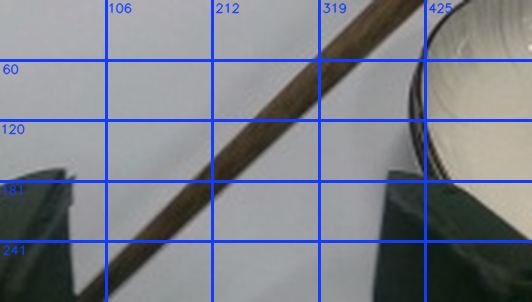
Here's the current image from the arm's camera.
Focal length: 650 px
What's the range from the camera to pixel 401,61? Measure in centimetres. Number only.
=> 31.7
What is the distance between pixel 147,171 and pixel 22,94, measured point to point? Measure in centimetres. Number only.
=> 7.1
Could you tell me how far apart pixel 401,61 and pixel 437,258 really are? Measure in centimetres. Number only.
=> 23.9
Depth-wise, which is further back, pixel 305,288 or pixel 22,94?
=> pixel 22,94
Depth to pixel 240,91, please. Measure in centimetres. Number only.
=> 29.3
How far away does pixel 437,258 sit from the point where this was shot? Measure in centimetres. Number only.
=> 8.8
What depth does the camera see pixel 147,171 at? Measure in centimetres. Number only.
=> 25.8
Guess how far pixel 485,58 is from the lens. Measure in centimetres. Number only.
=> 28.8
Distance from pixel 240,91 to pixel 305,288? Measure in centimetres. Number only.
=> 10.1
